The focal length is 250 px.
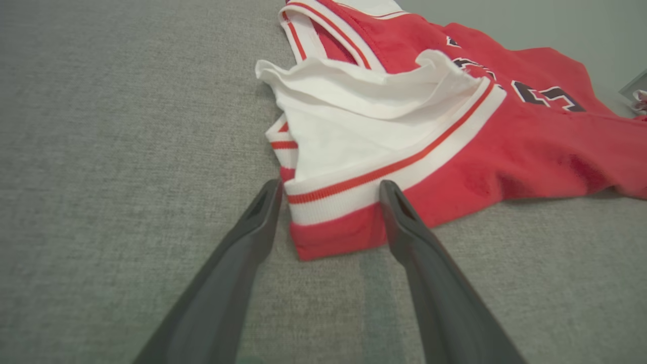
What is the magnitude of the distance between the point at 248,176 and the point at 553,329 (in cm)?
16.0

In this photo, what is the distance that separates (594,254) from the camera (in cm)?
13.7

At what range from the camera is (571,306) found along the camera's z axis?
0.379 feet

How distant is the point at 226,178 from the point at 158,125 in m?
0.046

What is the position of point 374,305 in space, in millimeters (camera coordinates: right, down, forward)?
(21, 53, 97)

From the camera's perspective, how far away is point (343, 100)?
0.465 ft

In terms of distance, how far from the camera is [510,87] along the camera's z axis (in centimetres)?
21.0

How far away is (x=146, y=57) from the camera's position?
146mm

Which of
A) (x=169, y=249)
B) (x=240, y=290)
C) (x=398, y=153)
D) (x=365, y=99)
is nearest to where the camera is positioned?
(x=240, y=290)

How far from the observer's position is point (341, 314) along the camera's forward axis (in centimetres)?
9.3

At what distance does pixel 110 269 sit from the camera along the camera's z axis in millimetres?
84

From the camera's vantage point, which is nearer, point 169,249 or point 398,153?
point 169,249

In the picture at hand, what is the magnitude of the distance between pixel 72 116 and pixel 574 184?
292 mm

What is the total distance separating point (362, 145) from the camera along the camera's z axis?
0.389ft

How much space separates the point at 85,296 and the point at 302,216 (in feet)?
0.258

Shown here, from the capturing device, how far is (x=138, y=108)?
0.402 ft

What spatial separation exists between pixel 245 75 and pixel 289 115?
0.175ft

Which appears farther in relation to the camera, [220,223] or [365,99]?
[365,99]

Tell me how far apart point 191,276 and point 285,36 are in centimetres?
18.6

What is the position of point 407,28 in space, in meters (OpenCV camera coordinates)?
(0.076, -0.131, 0.218)

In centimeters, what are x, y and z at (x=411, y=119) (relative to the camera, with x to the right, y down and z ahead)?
(5.1, -3.2, 14.2)

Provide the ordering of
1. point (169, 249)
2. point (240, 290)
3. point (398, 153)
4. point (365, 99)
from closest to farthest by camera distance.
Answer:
1. point (240, 290)
2. point (169, 249)
3. point (398, 153)
4. point (365, 99)

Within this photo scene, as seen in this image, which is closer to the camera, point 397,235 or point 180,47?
point 397,235
